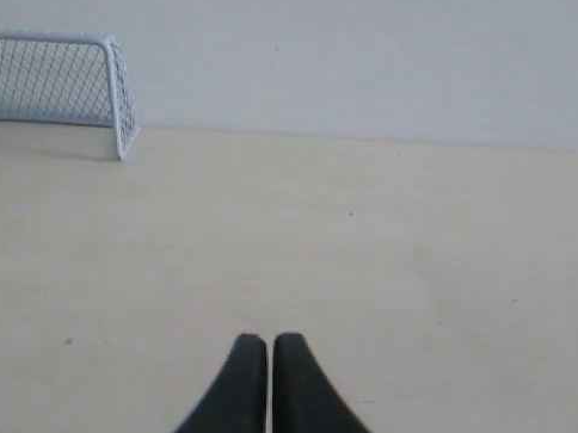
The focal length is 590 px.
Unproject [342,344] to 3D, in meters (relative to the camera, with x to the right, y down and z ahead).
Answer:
(0.036, 0.086, 0.396)

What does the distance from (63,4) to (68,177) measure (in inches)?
7.28

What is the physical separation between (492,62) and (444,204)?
0.175 m

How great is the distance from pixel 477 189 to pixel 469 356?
0.247 metres

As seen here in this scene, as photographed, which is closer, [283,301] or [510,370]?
[510,370]

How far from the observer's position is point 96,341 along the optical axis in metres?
0.385

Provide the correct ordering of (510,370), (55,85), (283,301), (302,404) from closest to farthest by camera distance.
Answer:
(302,404) → (510,370) → (283,301) → (55,85)

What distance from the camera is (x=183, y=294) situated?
1.410ft

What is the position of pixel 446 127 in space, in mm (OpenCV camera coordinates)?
(178, -102, 673)

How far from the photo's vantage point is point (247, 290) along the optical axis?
0.438 m

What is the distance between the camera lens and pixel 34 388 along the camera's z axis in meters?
0.349

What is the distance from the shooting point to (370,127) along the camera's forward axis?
0.676 meters

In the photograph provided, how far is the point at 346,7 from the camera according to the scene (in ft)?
1.973

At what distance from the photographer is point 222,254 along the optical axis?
476 millimetres

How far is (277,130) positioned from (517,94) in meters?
0.266

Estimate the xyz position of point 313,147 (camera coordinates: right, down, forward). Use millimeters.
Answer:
(27, -78, 662)

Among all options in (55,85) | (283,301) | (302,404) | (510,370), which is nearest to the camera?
(302,404)

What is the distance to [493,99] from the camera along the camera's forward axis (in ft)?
2.143

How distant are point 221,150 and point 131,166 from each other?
0.098 metres

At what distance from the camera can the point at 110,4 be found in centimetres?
60.4

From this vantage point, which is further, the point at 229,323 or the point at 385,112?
the point at 385,112

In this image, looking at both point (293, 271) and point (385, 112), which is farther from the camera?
point (385, 112)

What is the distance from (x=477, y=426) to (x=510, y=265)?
0.587 ft
